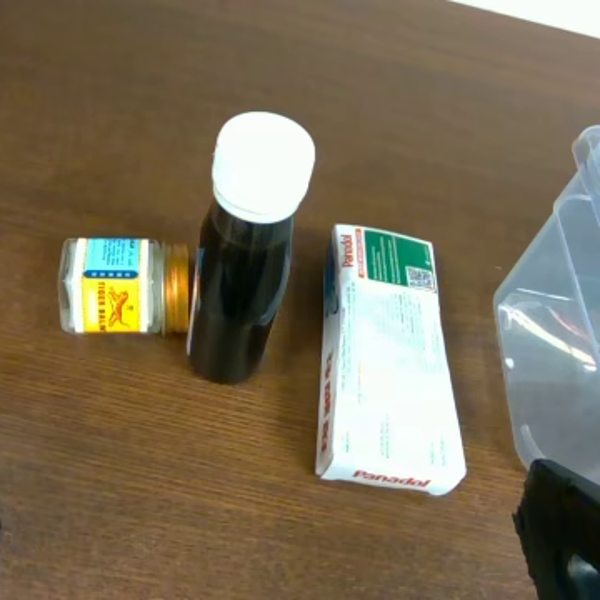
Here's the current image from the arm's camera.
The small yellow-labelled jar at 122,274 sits 5.3 in from the gripper's fingertips.
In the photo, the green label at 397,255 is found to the right of the gripper.
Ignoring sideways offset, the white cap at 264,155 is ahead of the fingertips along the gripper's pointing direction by 3.6 in.
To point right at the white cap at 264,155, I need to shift 0.0 in to the right and 1.6 in up.
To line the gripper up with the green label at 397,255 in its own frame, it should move 2.5 in to the right and 0.9 in down.
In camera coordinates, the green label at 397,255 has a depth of 10.2 in.
